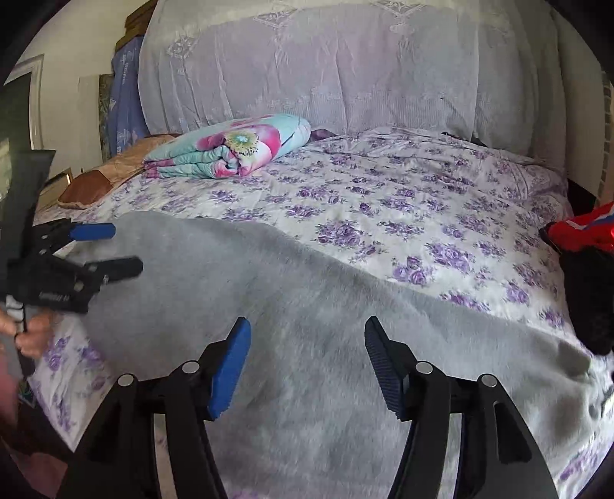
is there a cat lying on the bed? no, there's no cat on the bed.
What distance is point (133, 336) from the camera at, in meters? 0.174 metres or so.
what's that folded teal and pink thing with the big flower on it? it looks like a folded blanket or comforter.
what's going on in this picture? a black gripper is held over a bed with a wrinkled grey cloth spread on it, while a hand holds another gripper at the left.
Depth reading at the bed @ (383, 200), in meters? About 0.431 metres from the camera.
